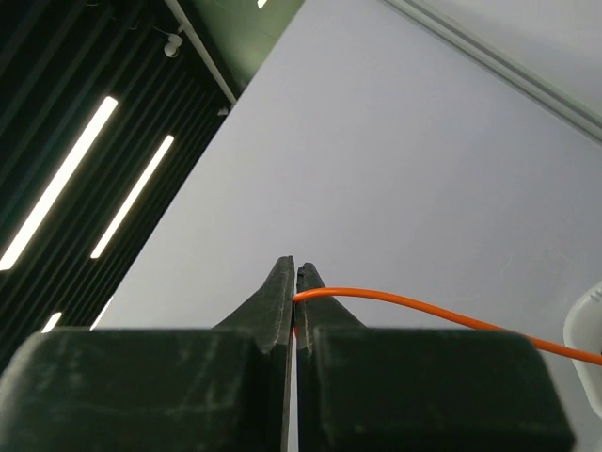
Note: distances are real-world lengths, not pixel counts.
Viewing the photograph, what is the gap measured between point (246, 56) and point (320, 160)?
6.733 feet

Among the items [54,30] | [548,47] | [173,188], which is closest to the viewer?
[548,47]

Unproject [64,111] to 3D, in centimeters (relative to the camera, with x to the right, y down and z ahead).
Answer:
(-126.0, -60.3, 192.9)

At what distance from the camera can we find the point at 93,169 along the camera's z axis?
2.33 metres

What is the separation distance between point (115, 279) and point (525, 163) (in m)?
3.43

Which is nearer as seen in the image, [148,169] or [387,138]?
[387,138]

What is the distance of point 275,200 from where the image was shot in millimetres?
736

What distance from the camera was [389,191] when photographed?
28.71 inches

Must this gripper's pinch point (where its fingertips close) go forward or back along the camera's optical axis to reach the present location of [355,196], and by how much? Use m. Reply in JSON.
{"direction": "forward", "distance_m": 0.582}

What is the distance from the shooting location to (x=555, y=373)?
0.72 m

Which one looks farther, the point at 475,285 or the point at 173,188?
the point at 173,188

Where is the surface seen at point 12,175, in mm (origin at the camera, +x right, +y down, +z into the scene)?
(-1542, -266, 1938)

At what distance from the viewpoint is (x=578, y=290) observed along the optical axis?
0.72 meters

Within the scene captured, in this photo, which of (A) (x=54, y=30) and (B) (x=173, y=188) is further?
(B) (x=173, y=188)

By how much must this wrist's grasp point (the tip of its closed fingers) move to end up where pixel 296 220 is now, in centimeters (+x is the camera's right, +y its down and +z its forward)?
(-0.9, -2.8, 58.6)

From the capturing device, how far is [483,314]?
0.73 meters

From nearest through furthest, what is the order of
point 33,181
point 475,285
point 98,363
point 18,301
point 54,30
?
point 98,363 → point 475,285 → point 54,30 → point 33,181 → point 18,301

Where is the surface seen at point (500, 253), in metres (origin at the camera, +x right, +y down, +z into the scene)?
(0.393, 0.056, 0.725)

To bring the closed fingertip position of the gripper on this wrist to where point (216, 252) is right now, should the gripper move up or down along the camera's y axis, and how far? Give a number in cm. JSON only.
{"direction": "down", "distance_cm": 3.7}

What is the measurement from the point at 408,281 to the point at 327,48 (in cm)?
48.9

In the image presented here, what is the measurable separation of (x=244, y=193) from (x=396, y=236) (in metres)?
0.32

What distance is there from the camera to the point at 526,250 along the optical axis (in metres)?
0.72

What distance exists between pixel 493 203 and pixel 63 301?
3234 mm

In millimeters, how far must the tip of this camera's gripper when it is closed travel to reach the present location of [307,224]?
586

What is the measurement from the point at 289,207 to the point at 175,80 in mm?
2217

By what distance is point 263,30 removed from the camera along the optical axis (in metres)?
2.03

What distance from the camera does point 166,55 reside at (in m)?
2.25
